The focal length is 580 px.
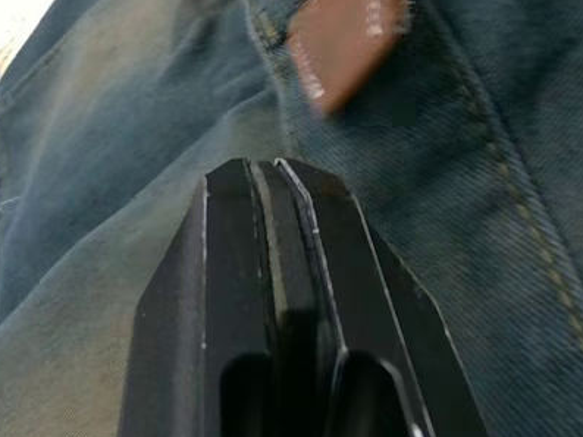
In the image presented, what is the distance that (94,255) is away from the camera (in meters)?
0.165

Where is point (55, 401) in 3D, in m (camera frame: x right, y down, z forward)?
(-0.065, 0.050, 0.157)

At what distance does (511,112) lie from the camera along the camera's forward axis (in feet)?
0.324

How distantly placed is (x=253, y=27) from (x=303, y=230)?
7.8 centimetres

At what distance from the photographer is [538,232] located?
0.093 meters

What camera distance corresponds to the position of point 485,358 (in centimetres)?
9.3

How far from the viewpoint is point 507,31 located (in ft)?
0.321

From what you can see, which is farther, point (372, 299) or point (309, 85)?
point (309, 85)

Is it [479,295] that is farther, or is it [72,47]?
[72,47]

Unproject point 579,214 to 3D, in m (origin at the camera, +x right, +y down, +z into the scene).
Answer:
(0.043, -0.001, 0.092)

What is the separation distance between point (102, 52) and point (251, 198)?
7.61 inches

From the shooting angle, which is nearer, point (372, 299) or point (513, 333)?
point (372, 299)

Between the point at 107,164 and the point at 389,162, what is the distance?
4.76 inches

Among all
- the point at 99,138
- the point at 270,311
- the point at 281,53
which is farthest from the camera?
the point at 99,138

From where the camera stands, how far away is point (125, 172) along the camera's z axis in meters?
0.186

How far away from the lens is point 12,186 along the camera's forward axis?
262mm

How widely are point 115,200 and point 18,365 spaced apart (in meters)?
0.058

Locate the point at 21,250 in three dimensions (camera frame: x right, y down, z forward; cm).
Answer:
(-10.6, 1.3, 21.8)

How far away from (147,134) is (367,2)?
0.104 metres

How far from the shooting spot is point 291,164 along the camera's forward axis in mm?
83

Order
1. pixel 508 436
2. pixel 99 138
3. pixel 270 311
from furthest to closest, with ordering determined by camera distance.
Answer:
pixel 99 138
pixel 508 436
pixel 270 311

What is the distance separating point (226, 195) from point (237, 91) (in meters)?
0.094

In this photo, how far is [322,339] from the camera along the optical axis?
0.064 meters
